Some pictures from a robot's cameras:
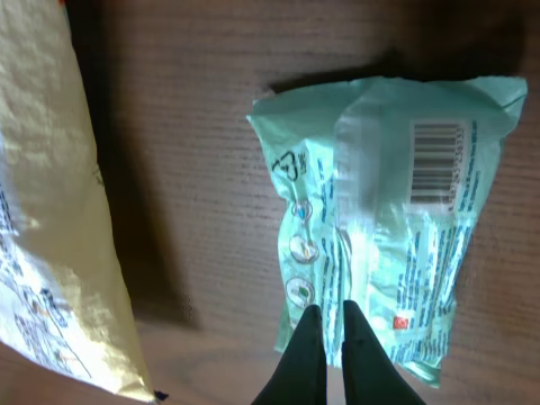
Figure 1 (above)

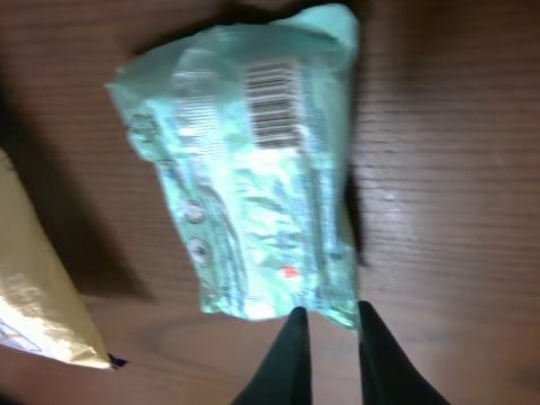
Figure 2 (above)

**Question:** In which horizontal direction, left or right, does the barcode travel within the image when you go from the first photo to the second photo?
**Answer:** left

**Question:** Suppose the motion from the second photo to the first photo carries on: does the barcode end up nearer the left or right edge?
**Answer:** right

